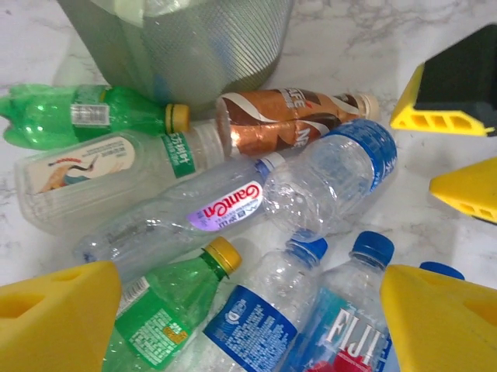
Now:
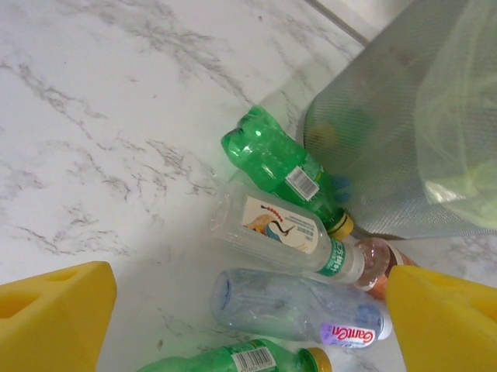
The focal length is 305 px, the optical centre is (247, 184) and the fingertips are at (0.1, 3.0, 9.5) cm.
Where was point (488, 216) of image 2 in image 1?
out of view
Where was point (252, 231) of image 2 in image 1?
[50, 191]
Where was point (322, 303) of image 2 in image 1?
[183, 199]
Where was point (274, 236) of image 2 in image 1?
[78, 179]
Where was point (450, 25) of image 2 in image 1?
out of view
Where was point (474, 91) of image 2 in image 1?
out of view
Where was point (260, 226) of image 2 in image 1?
[57, 182]
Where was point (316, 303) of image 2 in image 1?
[169, 204]
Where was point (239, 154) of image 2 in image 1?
[33, 139]
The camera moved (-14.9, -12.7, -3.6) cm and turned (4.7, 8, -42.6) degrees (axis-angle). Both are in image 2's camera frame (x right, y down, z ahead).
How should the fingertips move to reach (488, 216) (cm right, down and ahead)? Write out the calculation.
Match in image 1: out of view, so can't triangulate
Depth by eye: about 21.6 cm
Right of the camera: about 17.3 cm
Down from the camera: about 2.3 cm
Offset = (right, down, depth) - fingertips = (17.3, 2.3, 21.6) - (0.1, 3.0, 9.5) = (17.2, -0.7, 12.1) cm
Between the fingers? no
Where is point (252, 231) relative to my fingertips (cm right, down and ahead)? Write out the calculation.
Match in image 1: (50, 191)
Lens distortion: small
Without the rotation = (50, 191) rotated by (-4.7, -8, 42.6) degrees = (35, 53)
Parallax in x = 35 - 252 = -217 px
Pixels from centre = 35 - 247 = -212 px
Depth = (focal length * move right - pixels from centre * move ahead) / parallax = (305 * (-14.9) - (-212) * (-3.6)) / (-217) = (-4544.5 - 763.2) / (-217) = -5307.7 / (-217) = 24.5 cm
Right of the camera = (x - centre x) * depth / focal length = (252 - 247) * 24.5 / 305 = 0.4 cm
Down from the camera = (y - centre y) * depth / focal length = (231 - 184) * 24.5 / 305 = 3.8 cm
Offset = (right, down, depth) - fingertips = (0.4, 3.8, 24.5) - (0.1, 3.0, 9.5) = (0.3, 0.8, 15.0) cm
Between the fingers? no
